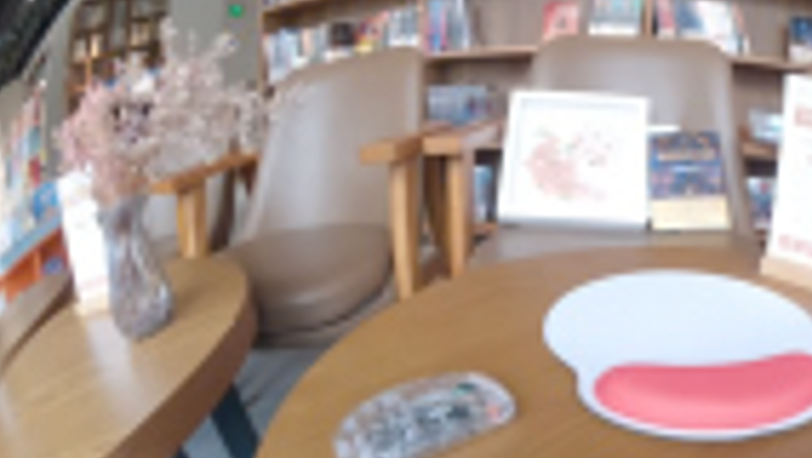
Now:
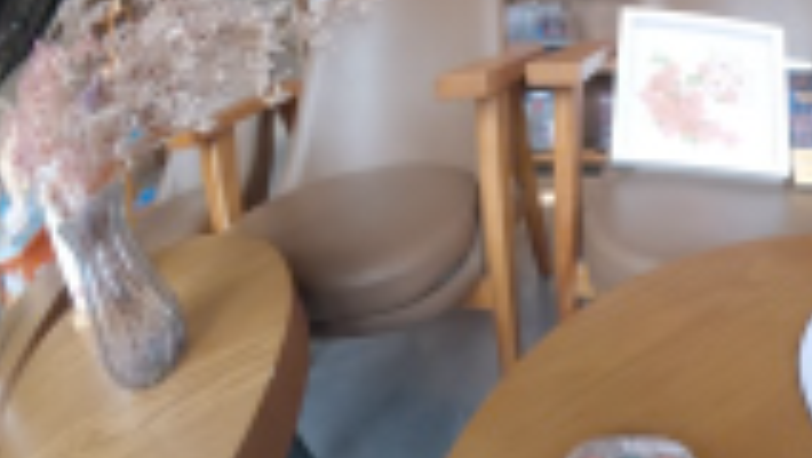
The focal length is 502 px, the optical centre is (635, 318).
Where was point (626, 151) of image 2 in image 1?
[511, 209]
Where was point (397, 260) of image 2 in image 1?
[325, 287]
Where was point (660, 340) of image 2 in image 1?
[464, 303]
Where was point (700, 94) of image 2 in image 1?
[575, 159]
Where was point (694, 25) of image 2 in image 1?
[572, 102]
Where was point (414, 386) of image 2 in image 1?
hidden
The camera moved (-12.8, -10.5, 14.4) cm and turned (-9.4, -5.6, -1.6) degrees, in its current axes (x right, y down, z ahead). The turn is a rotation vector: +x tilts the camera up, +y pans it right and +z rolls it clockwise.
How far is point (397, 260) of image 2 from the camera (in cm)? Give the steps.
Same point in image 1: (325, 287)
Lens distortion: too large to triangulate
Estimated depth ~ 57.3 cm
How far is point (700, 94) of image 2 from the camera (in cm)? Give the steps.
Same point in image 1: (575, 159)
Lens distortion: too large to triangulate
Estimated depth ~ 77.9 cm
